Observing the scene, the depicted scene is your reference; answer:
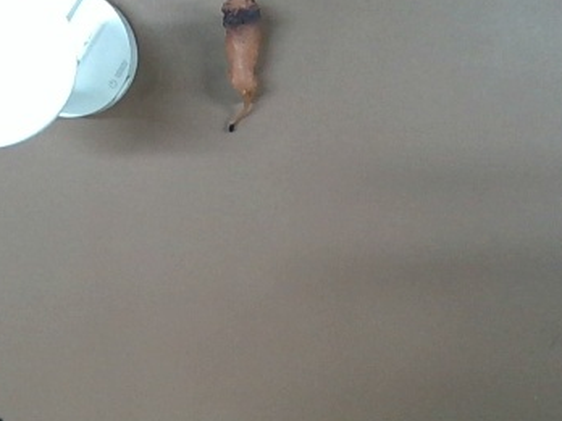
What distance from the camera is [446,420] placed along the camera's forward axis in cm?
68.1

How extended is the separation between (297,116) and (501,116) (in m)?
0.197

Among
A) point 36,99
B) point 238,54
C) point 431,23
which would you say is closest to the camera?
point 36,99

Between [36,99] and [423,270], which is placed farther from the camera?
[423,270]

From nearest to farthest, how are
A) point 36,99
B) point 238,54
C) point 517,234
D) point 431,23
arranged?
point 36,99 → point 238,54 → point 431,23 → point 517,234

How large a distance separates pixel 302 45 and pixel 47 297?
14.33 inches

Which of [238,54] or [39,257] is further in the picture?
[39,257]

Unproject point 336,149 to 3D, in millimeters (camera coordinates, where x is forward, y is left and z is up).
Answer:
(622, -53, 60)

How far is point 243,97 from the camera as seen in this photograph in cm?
57.6

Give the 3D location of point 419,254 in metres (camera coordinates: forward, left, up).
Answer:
(0.646, -0.138, -0.045)

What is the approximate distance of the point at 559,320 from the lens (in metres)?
0.666

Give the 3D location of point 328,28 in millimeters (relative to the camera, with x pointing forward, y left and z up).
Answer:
(602, -44, 173)

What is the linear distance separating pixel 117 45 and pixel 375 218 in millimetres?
299

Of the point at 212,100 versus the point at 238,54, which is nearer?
the point at 238,54

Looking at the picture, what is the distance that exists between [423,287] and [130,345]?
31.2 centimetres

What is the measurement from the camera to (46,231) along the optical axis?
623 millimetres

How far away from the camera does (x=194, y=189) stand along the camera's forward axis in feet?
2.044

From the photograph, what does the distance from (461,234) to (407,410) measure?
0.650 ft

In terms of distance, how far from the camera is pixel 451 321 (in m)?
0.661

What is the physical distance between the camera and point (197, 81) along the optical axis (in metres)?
0.605

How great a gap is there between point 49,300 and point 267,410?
0.260m

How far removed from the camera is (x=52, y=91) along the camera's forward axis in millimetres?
389

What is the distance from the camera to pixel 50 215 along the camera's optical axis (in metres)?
0.621
